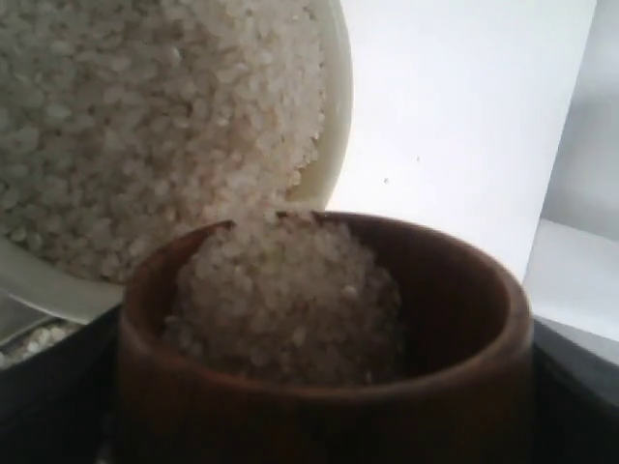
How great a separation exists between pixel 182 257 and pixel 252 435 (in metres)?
0.054

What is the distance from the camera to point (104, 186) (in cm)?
12.4

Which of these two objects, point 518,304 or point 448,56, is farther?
point 448,56

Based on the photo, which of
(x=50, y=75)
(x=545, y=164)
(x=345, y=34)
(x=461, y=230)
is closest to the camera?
(x=50, y=75)

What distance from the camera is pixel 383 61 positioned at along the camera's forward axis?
0.262 meters

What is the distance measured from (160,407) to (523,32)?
0.390m

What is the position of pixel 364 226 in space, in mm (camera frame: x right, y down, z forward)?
(15, 4, 129)

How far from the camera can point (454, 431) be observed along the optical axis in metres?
0.068

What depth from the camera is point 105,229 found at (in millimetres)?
127

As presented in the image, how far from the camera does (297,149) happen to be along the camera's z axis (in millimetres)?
164

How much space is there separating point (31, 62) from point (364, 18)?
177 mm

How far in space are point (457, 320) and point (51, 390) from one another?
0.085 metres

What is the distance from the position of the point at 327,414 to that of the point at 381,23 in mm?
235

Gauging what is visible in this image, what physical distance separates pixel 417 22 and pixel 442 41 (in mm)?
29

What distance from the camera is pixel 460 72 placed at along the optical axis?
1.044 feet

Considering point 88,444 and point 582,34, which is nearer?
point 88,444

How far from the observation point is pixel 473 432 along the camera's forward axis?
7.0 cm

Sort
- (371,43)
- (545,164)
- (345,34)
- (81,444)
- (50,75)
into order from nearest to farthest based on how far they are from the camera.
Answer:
(81,444) → (50,75) → (345,34) → (371,43) → (545,164)

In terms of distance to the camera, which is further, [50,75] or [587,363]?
[50,75]

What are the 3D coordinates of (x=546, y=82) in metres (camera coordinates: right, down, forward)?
(0.204, -0.112, 0.413)

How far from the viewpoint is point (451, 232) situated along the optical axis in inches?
13.64

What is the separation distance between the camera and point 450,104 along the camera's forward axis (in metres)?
0.316

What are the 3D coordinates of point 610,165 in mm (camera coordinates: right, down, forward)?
(279, -44, 444)
